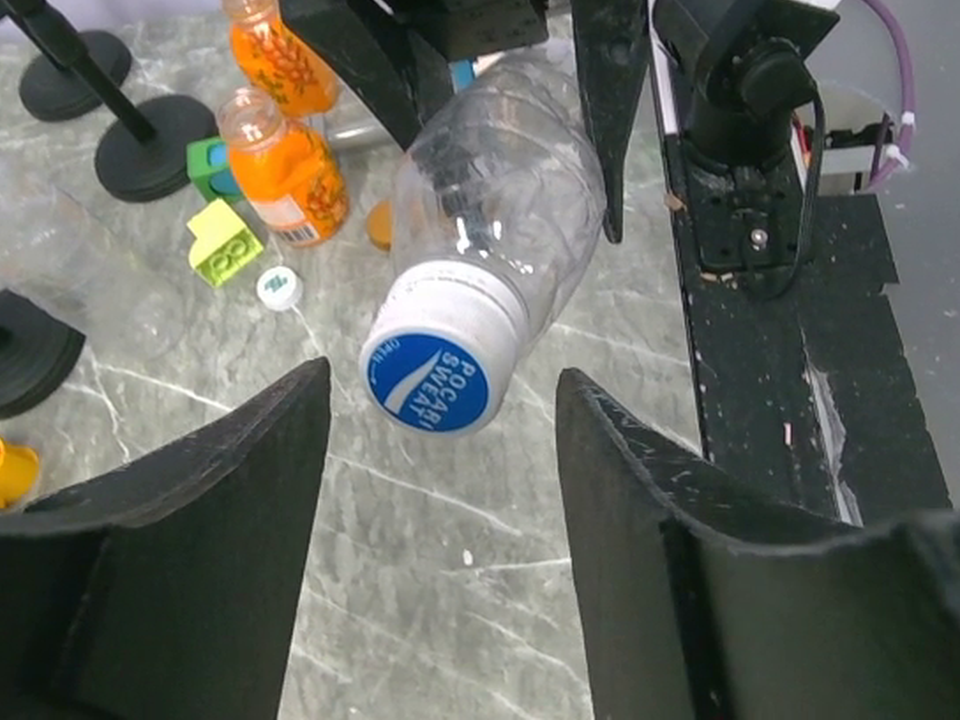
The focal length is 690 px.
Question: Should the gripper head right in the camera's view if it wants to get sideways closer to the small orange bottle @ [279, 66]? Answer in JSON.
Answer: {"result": "no"}

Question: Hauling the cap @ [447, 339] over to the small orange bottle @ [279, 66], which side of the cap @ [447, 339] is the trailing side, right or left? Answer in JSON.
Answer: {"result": "right"}

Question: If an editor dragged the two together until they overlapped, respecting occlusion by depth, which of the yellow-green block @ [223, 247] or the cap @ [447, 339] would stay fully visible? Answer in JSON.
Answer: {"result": "the cap"}

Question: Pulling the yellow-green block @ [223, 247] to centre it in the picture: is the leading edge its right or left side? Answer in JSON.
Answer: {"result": "right"}

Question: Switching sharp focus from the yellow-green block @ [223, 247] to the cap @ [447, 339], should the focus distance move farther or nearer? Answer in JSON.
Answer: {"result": "nearer"}

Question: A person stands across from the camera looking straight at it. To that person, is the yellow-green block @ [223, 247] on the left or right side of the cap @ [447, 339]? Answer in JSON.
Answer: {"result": "right"}

